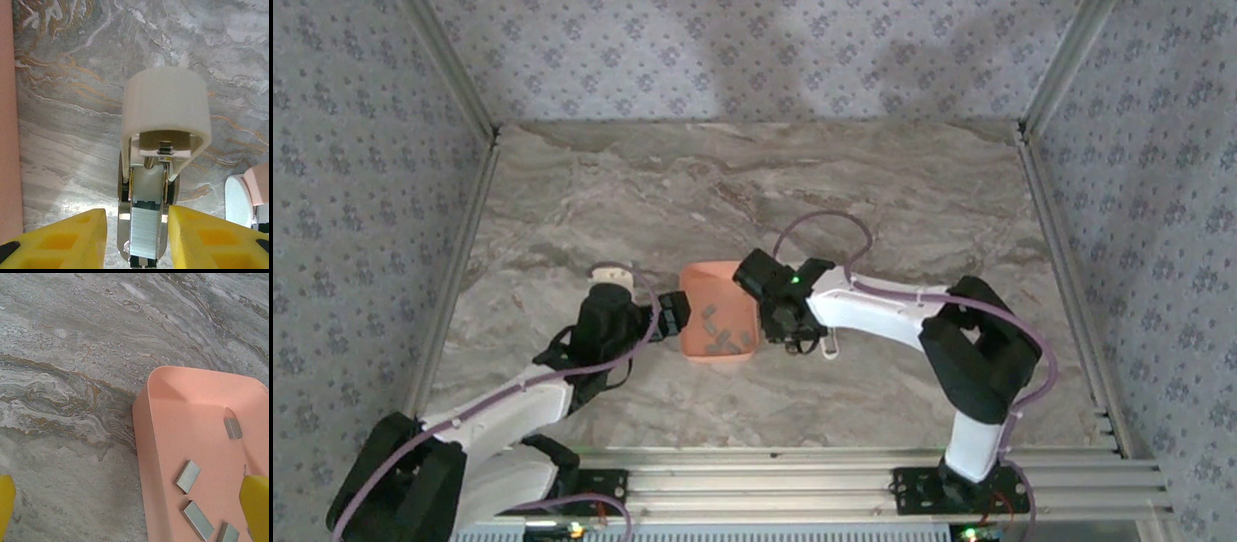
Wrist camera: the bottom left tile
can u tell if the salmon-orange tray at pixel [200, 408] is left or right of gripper Right.
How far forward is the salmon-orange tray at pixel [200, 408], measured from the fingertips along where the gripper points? 0.132 meters.
